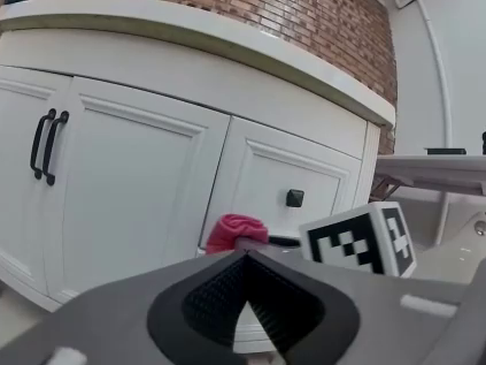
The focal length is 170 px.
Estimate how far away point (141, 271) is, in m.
0.245
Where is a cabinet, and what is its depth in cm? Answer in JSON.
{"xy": [125, 182], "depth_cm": 24.0}
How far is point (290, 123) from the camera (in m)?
0.295
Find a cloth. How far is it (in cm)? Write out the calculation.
Location: (236, 232)
Opposite edges: (208, 236), (263, 225)
Span in pixels = sqrt((263 - 208)**2 + (236 - 225)**2) = 56 px
True span ~ 7.9 cm
Distance = focal length * true span / span in pixels = 170 * 7.9 / 56 = 24.0 cm
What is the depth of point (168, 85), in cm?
25.0
